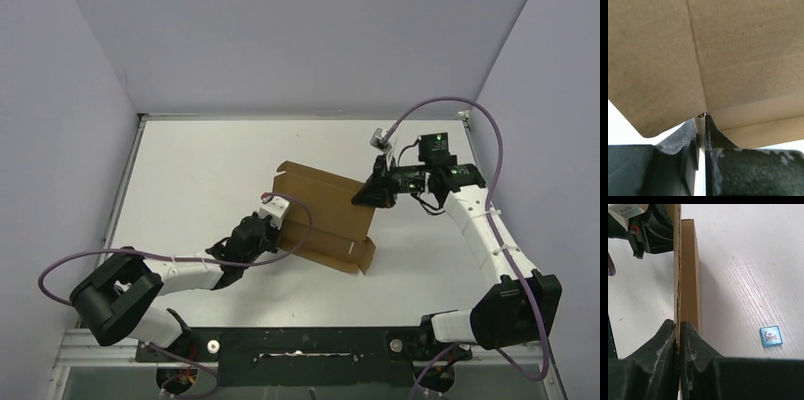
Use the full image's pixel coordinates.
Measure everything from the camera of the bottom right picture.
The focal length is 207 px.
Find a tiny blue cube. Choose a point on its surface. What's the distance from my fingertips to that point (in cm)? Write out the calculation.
Where the fingertips would meet: at (678, 324), depth ≈ 14.9 cm
Tiny blue cube: at (771, 335), depth ≈ 31.9 cm
Forward = object depth - fingertip depth = 31.9 - 14.9 = 17.0 cm
Right of the fingertips ≈ 14.1 cm
Down from the fingertips ≈ 4.0 cm
Straight-line distance = √(forward² + right² + down²) = √(17.0² + 14.1² + 4.0²) = 22.4 cm
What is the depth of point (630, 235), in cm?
28.9
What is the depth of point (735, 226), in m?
0.411
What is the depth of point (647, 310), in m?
0.434
